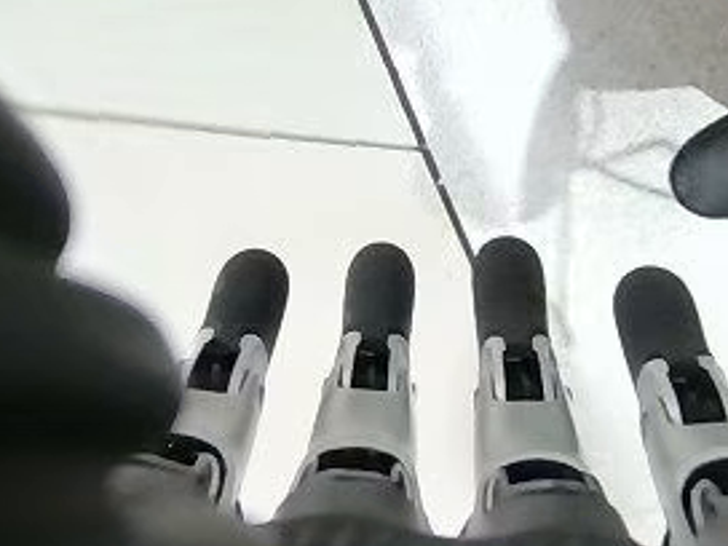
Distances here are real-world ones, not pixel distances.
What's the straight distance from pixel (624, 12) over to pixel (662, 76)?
4.7 cm
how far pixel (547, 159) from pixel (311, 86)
19.1 cm
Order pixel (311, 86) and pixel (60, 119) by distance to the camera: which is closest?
Pixel (60, 119)
